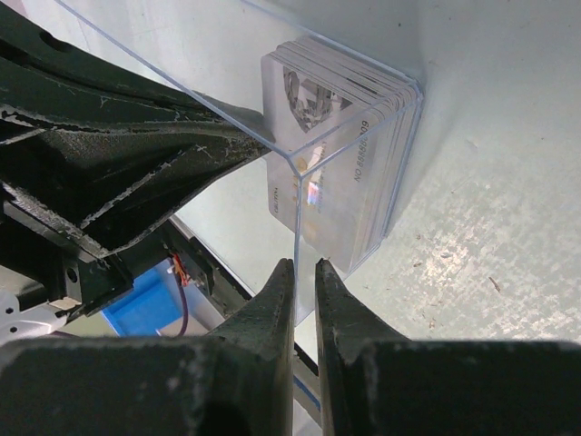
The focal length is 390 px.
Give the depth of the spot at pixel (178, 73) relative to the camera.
25.9 centimeters
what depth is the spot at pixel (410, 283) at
19.4 centimeters
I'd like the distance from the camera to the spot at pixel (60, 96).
11.0 centimeters
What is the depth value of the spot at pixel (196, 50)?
22.8 centimeters
